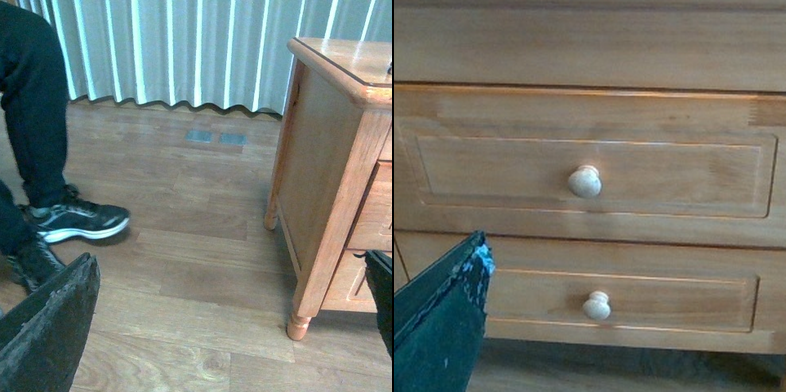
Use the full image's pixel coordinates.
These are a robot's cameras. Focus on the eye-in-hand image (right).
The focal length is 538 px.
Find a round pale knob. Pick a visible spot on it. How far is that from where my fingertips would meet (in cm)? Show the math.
Where the fingertips would meet: at (698, 244), depth ≈ 10.0 cm
Round pale knob: at (584, 182), depth ≈ 41.0 cm
Forward = object depth - fingertip depth = 41.0 - 10.0 = 31.0 cm
Right of the fingertips ≈ -6.2 cm
Down from the fingertips ≈ 2.2 cm
Distance = sqrt(forward^2 + right^2 + down^2) = sqrt(31.0^2 + (-6.2)^2 + 2.2^2) = 31.7 cm
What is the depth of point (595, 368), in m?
0.65
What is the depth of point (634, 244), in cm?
46.8
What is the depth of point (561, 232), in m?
0.46
